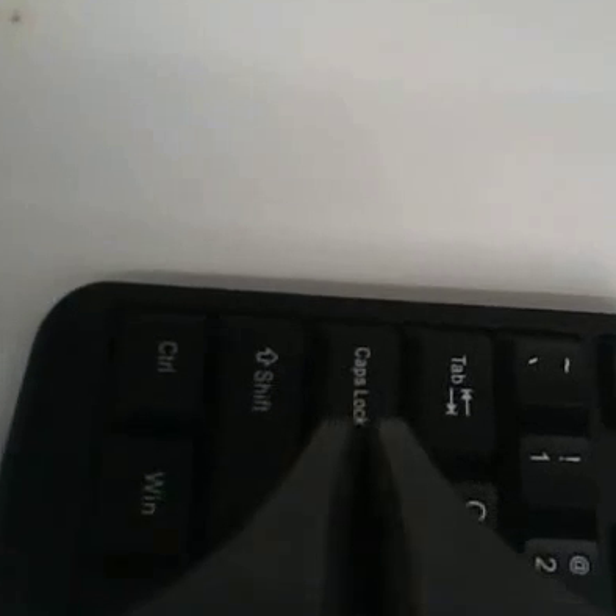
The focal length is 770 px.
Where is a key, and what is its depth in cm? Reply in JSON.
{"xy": [455, 418], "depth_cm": 14.8}
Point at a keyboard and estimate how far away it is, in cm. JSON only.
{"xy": [171, 405], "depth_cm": 14.3}
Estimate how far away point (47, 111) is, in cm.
17.7
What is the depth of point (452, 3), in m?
0.20
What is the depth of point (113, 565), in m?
0.13
